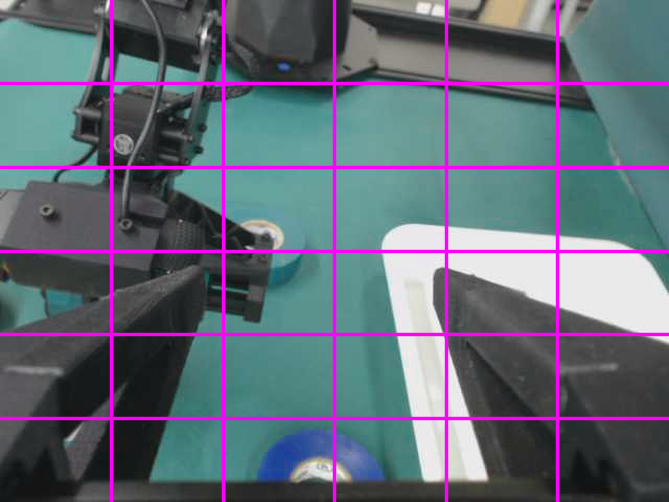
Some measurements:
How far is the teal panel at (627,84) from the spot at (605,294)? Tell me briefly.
That's roughly 25.1 centimeters.
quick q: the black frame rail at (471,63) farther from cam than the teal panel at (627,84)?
Yes.
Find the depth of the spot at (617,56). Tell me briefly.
Roughly 70.1 centimeters from the viewpoint.
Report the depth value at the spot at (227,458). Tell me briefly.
Maybe 38.7 centimeters.
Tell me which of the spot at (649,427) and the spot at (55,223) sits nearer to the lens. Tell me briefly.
Closer: the spot at (649,427)
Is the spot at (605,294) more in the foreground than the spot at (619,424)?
No.
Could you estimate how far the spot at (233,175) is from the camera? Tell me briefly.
Somewhere near 58.5 centimeters.
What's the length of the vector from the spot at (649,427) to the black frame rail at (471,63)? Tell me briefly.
80.5 centimeters
